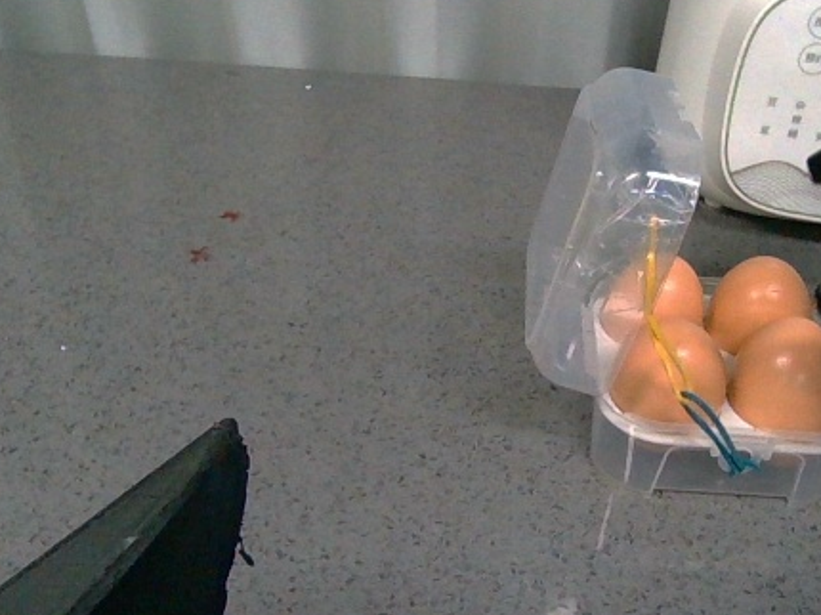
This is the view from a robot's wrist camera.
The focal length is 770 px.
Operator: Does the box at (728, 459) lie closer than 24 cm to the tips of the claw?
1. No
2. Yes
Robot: 2
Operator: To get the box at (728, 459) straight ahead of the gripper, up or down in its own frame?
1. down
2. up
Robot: 1
